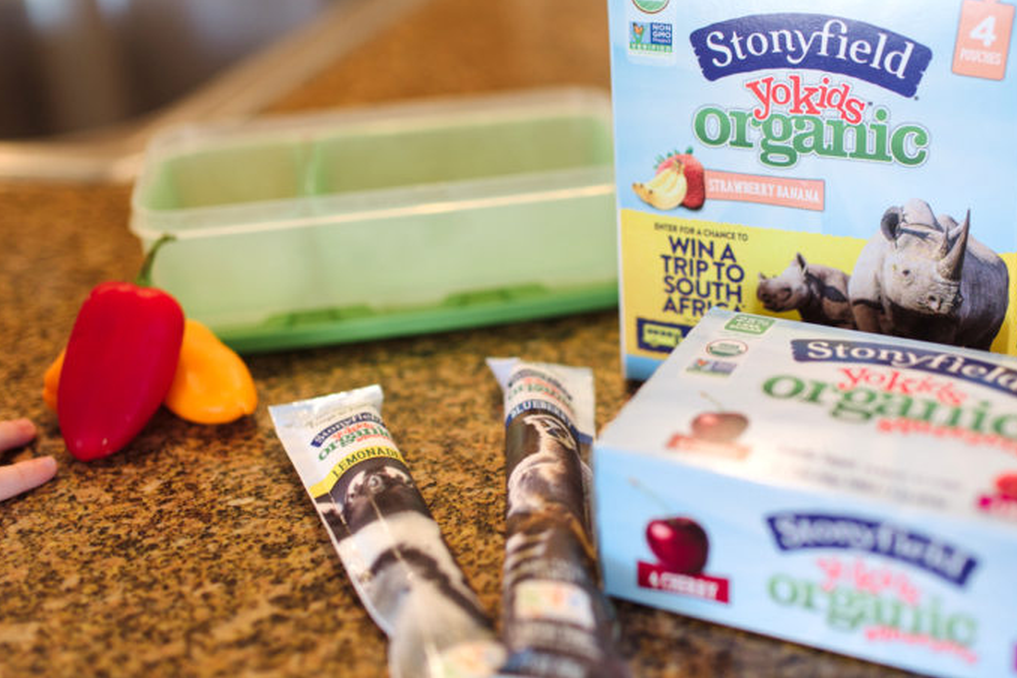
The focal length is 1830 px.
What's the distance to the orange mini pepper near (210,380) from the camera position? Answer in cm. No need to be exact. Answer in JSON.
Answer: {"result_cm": 58}
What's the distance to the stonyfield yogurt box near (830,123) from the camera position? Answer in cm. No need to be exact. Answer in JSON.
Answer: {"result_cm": 53}
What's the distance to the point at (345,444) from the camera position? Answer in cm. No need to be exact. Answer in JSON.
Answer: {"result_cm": 54}
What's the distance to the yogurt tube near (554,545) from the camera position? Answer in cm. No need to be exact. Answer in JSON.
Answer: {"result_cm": 49}
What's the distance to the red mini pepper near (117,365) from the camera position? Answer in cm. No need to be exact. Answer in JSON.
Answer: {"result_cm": 57}
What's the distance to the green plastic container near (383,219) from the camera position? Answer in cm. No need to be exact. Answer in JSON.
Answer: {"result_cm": 62}
